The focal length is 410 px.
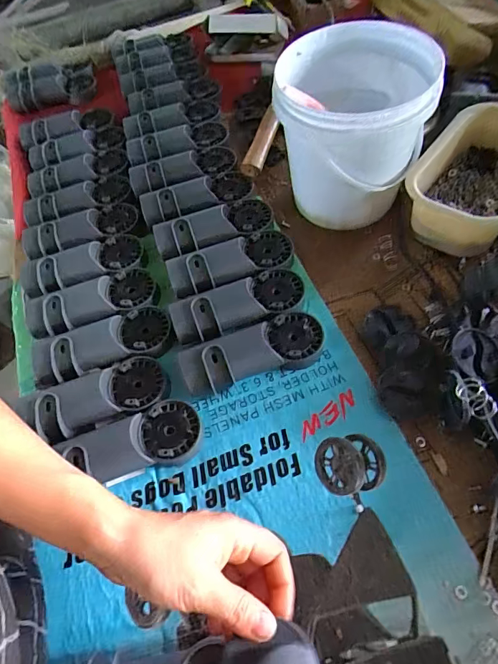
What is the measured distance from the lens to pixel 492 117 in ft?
1.738

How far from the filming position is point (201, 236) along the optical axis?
549 mm

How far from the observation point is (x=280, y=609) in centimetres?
26.8

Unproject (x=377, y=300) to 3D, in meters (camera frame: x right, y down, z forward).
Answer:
(0.155, -0.038, 0.500)

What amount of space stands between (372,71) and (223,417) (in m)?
0.466

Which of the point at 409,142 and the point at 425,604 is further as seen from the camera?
the point at 409,142

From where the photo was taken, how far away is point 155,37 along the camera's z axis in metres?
0.818

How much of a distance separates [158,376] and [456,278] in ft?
1.250

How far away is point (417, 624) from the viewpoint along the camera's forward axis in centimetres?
34.0

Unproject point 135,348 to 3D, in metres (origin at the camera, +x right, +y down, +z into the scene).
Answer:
(-0.134, 0.020, 0.482)

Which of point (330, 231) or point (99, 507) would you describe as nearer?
point (99, 507)

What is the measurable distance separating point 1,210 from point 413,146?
1.065 m

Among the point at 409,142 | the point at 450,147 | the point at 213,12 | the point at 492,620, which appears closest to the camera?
the point at 492,620

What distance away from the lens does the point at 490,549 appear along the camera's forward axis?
36.2cm

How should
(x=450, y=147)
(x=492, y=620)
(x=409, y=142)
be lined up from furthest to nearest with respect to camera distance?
(x=450, y=147)
(x=409, y=142)
(x=492, y=620)

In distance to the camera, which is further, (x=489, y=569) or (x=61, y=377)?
(x=61, y=377)

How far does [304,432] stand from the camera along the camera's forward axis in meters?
0.434

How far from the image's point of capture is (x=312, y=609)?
351 mm

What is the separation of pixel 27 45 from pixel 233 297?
0.984 meters

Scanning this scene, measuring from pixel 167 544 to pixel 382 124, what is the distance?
42.5 cm

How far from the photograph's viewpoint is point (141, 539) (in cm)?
25.0

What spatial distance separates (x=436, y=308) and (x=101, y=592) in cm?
45.4

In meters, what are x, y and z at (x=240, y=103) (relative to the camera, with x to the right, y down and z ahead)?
(-0.016, -0.424, 0.769)
